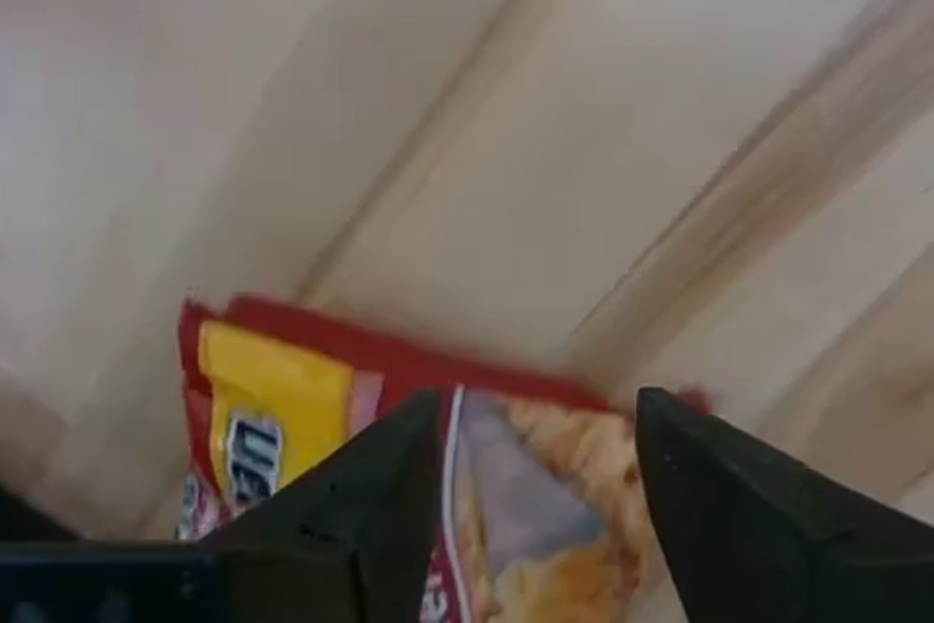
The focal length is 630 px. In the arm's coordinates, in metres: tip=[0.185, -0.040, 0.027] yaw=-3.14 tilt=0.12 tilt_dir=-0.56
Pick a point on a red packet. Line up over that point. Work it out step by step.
Red packet: pixel (518, 474)
Going straight down, the gripper lands at: (545, 331)
Error right in the image ≈ -0.004 m
Error up in the image ≈ -0.022 m
Image right, in the arm's axes = (cos(yaw), sin(yaw)) = (cos(-3.14), sin(-3.14)) = (-1.000, -0.002)
Image up, in the arm's axes = (-sin(yaw), cos(yaw)) = (0.002, -1.000)
Move = error right * image right + error up * image up = -0.004 * (-1.000, -0.002) + (-0.022) * (0.002, -1.000) = (0.004, 0.022) m
Target = tip + move = (0.185, -0.040) + (0.004, 0.022) = (0.189, -0.018) m
Length of the move = sqrt(0.004^2 + 0.022^2) = 0.022 m
Lined up to begin with (within 0.02 m)? 0.022 >= 0.02, so no
